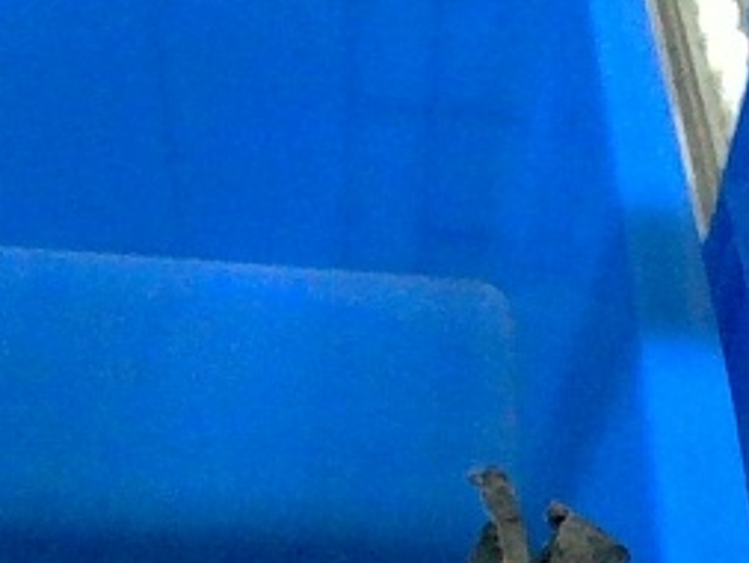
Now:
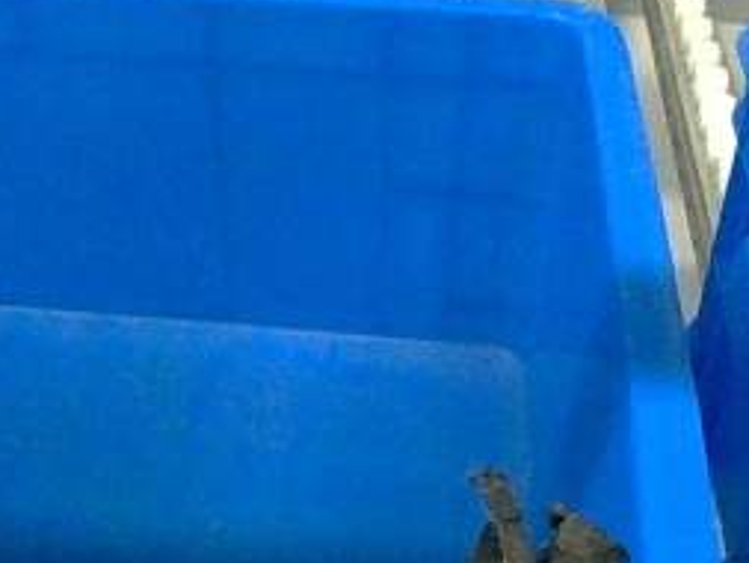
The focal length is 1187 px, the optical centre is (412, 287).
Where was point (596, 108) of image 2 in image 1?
[595, 7]
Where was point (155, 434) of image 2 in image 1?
[98, 385]
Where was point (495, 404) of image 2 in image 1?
[479, 346]
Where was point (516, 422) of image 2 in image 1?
[503, 366]
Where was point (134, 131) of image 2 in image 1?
[63, 42]
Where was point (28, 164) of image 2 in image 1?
out of view
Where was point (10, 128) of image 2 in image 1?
out of view
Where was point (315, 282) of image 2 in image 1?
[276, 212]
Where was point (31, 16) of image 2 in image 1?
out of view
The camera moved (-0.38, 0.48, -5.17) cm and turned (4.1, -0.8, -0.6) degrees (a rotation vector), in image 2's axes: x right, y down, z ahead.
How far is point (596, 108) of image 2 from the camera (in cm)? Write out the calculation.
Same point in image 1: (595, 7)
Lens distortion: small
With the camera's turn undone = (595, 7) rotated by (-4.1, 0.8, 0.6) degrees = (612, 97)
Shift in x = 612 - 596 = 16 px
Pixels from centre = 612 - 412 = 200 px
Depth = (focal length · move right - pixels from centre · move ahead) / shift = (1187 · (-0.38) - 200 · (-5.17)) / 16 = (-451.06 - (-1034)) / 16 = 582.94 / 16 = 36.4 cm
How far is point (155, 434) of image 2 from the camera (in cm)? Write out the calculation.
Same point in image 1: (98, 385)
Lens distortion: small
With the camera's turn undone = (98, 385) rotated by (-4.1, 0.8, 0.6) degrees = (112, 467)
Shift in x = 112 - 155 = -43 px
Pixels from centre = 112 - 412 = -300 px
Depth = (focal length · move right - pixels from centre · move ahead) / shift = (1187 · (-0.38) - (-300) · (-5.17)) / (-43) = (-451.06 - 1551) / (-43) = -2002.06 / (-43) = 46.6 cm
